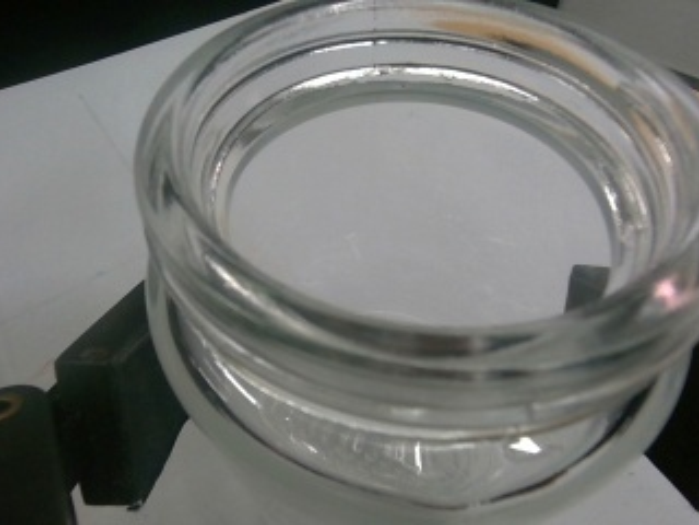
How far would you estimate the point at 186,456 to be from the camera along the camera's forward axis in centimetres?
18.7

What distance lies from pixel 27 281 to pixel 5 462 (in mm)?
238

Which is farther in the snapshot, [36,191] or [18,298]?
[36,191]

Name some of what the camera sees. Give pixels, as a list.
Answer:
- clear glass jar (433, 263)

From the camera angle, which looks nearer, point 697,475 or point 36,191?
point 697,475

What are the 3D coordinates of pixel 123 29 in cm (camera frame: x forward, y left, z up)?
(43.9, 21.1, 21.7)

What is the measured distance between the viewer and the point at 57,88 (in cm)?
37.7

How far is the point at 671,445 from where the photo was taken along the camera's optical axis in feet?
0.247

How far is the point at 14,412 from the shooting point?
61 mm

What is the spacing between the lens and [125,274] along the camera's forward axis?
0.250m

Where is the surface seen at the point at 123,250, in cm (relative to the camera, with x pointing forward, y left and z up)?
(26.1, 12.5, 0.7)

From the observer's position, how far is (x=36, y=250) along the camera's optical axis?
263 millimetres

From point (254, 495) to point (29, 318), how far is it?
0.148 m

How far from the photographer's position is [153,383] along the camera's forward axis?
0.243 ft

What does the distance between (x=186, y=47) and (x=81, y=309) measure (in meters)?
0.279

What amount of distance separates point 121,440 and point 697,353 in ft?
0.279

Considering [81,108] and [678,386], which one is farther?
[81,108]

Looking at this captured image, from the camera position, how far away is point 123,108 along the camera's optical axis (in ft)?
1.163
